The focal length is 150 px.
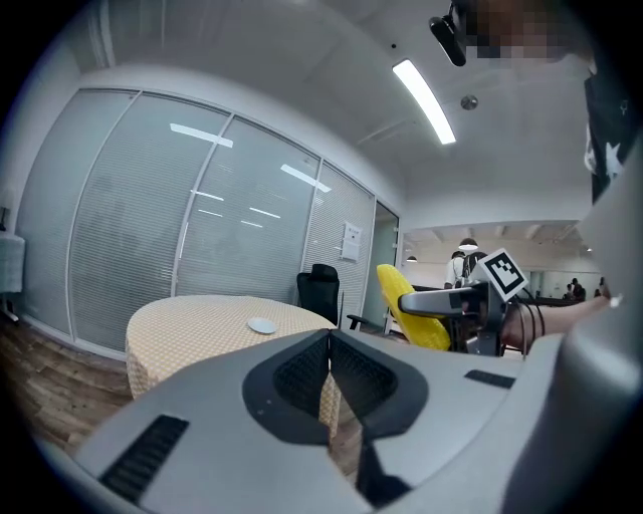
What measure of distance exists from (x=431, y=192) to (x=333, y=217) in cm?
232.2

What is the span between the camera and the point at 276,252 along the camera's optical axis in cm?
136.9

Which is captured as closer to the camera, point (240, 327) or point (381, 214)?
point (240, 327)

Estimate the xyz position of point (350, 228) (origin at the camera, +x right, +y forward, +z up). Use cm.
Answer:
(33.7, 194.1, 36.5)

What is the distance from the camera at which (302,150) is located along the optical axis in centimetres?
149.3

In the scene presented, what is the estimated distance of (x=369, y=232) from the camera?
7.216 ft

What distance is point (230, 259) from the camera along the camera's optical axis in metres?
1.12

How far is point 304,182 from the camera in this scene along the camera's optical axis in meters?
1.53

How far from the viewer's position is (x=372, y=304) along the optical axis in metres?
2.58

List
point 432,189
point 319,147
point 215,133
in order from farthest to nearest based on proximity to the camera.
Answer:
point 432,189, point 319,147, point 215,133

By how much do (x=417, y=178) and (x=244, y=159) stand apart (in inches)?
130.29

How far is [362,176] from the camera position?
82.67 inches

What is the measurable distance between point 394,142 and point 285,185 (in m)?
2.39

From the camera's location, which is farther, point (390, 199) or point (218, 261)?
point (390, 199)

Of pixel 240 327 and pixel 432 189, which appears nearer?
pixel 240 327

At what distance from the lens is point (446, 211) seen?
2288mm

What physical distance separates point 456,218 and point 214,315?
3397 mm

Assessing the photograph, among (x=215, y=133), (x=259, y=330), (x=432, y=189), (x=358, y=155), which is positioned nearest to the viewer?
(x=259, y=330)

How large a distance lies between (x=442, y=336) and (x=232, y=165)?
1597 millimetres

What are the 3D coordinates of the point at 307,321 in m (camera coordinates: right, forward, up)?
(-0.094, 0.834, -0.379)

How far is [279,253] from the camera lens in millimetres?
1387

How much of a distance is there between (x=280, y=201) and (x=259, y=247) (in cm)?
48.6

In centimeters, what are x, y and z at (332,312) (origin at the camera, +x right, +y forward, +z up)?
(8.2, 152.7, -59.0)
